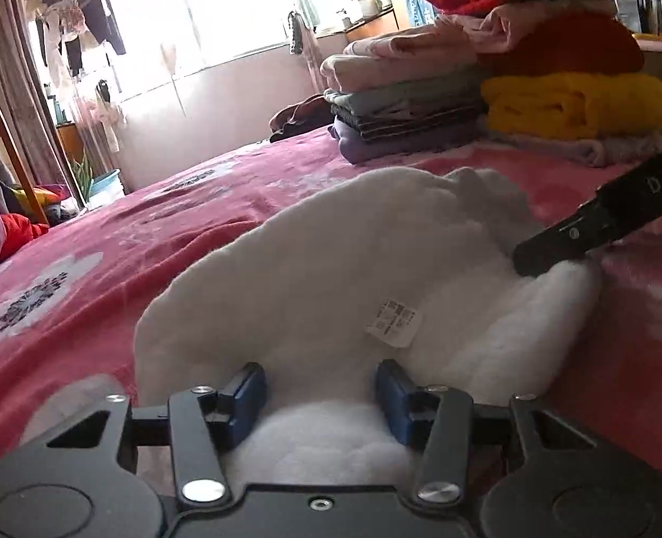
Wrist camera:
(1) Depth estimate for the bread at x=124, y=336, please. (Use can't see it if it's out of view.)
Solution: can't see it
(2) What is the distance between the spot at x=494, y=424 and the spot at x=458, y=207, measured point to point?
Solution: 12.1 centimetres.
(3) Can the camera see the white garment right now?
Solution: Yes.
